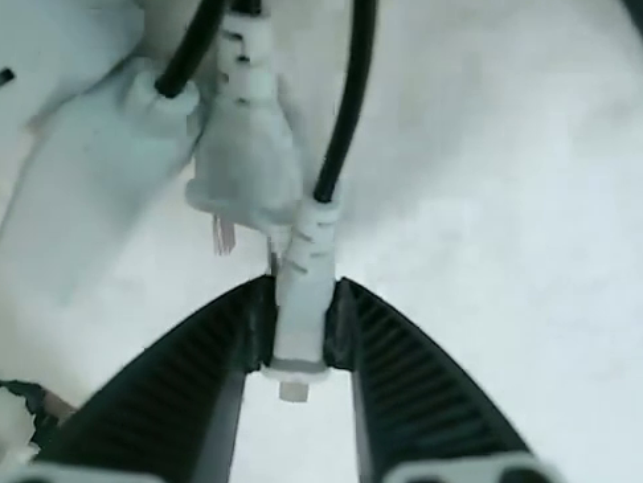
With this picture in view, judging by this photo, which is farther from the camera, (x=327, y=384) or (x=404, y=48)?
(x=327, y=384)

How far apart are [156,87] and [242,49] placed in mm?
15

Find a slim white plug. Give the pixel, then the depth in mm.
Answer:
[302, 252], 118 mm

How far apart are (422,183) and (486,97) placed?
0.022m

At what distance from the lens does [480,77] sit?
0.096 metres

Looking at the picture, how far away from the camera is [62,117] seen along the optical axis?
9.4 cm

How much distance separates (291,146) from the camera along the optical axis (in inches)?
4.37

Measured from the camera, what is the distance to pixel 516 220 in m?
0.115

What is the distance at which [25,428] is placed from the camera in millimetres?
222

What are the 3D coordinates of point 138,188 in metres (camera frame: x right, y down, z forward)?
(-0.031, -0.009, 0.101)

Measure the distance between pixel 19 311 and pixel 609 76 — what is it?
6.67 inches

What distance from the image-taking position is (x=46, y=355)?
0.196 m

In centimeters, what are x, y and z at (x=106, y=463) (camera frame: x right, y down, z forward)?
(-2.9, 3.0, 8.2)

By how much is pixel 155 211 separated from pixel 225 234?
0.018 m

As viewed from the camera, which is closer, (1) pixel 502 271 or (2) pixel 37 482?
(2) pixel 37 482

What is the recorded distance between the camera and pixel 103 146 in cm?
9.6

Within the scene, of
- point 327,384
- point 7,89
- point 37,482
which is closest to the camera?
point 37,482

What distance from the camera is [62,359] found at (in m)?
0.195
